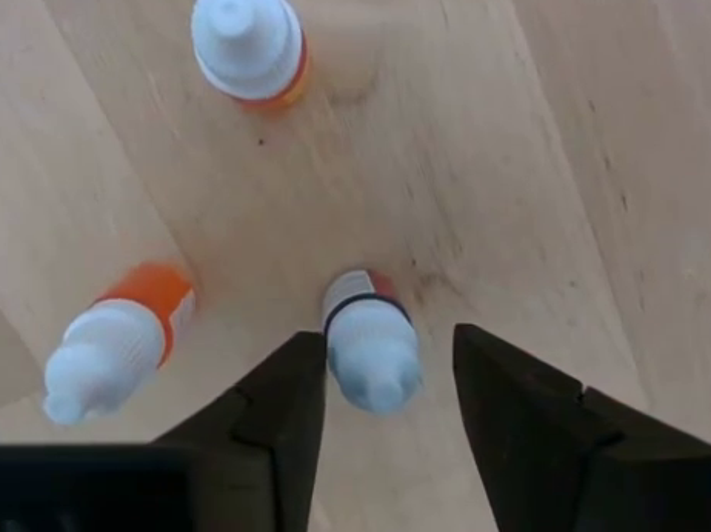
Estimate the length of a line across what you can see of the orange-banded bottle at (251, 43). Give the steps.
True size ~ 1.7 cm
Edge pixels: (193, 43), (303, 43)
Apparent size = 303 - 193 = 110 px
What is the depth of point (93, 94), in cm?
10.8
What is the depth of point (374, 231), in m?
0.12
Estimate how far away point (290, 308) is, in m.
0.12
